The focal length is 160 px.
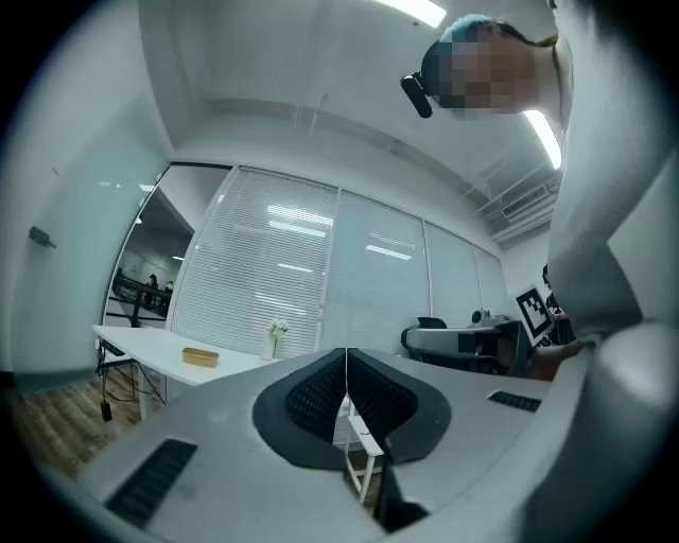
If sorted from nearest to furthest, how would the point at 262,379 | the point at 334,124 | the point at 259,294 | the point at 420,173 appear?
the point at 262,379
the point at 259,294
the point at 334,124
the point at 420,173

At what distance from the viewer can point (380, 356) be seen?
0.093 metres

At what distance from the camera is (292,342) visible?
103.2cm

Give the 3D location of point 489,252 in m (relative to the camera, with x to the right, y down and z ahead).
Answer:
(2.611, -0.341, 2.318)

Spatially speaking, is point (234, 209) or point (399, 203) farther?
point (399, 203)

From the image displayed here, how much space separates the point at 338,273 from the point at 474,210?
10.419ft

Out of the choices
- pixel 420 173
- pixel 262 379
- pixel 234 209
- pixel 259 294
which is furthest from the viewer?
pixel 420 173

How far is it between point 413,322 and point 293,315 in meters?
1.043

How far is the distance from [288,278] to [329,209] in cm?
76.2

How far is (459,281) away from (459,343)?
2089mm

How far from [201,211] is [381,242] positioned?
2.843 meters

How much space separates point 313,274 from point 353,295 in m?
0.359

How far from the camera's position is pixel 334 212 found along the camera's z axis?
146.6 centimetres

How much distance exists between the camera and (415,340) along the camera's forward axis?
0.556 feet

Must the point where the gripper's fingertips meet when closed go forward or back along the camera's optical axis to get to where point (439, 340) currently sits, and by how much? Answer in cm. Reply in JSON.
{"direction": "forward", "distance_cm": 4.8}

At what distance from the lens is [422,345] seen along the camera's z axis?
0.536 ft

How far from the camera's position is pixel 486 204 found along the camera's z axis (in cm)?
219.0

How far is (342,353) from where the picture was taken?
0.101m

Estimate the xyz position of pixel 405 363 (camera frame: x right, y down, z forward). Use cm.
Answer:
(3.3, 5.1, 7.8)

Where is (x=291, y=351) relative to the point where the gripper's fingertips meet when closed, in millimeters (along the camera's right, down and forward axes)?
(-381, 499, 900)

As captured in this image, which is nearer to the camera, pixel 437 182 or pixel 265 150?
pixel 265 150

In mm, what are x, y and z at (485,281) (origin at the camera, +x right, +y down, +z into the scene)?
(2166, 153, 2018)

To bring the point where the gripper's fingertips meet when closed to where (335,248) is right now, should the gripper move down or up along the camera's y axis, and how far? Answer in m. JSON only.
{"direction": "up", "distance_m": 0.249}

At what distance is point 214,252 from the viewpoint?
1.026 meters

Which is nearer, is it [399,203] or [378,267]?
[378,267]

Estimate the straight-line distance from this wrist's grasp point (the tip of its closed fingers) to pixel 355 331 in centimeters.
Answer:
114.9

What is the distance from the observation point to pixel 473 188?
2.158 m
